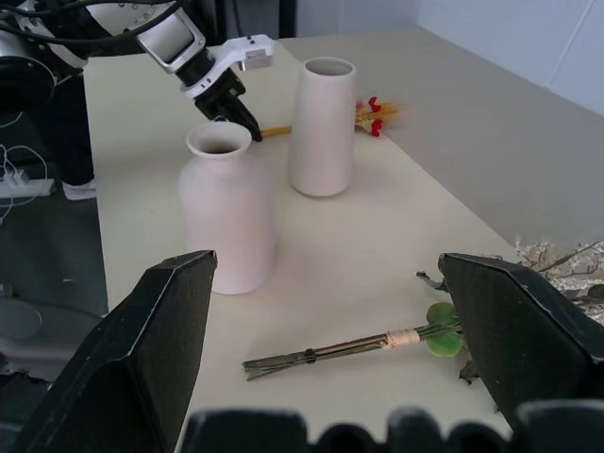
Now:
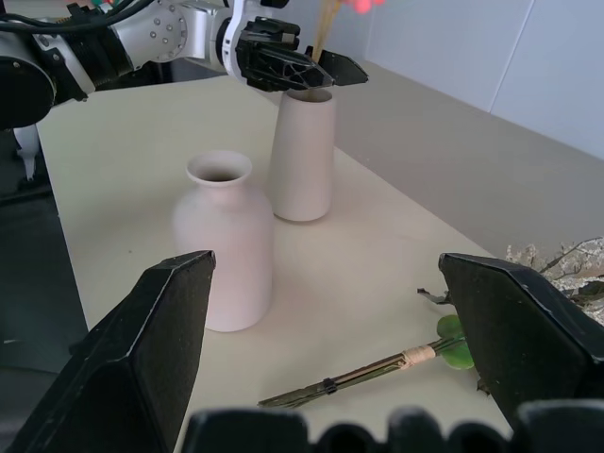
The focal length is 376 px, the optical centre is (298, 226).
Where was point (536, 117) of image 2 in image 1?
[600, 97]
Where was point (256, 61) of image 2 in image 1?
moved
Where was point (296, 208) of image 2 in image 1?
[313, 182]
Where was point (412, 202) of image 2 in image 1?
[436, 183]
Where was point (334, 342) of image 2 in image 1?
[326, 315]
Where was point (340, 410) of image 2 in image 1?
[319, 378]
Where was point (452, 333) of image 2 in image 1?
[440, 320]
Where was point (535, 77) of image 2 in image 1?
out of view
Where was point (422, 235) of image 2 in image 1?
[439, 219]
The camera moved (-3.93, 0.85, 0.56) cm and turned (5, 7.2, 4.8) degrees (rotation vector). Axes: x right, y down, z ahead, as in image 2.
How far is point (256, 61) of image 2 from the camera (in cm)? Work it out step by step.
Match in image 1: it moved, so can't triangulate
Depth ~ 33.3 cm
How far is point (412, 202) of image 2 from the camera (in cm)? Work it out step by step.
Match in image 1: (436, 183)
Lens distortion: small
With the camera's turn undone = (436, 183) rotated by (-5, -7.2, -4.8) degrees = (381, 208)
Disparity in x = 381 - 412 = -31 px
Pixels from centre = 381 - 298 = 83 px
Depth = (focal length * move right - pixels from centre * move ahead) / disparity = (376 * (-3.93) - 83 * 0.56) / (-31) = (-1477.68 - 46.48) / (-31) = -1524.16 / (-31) = 49.2 cm
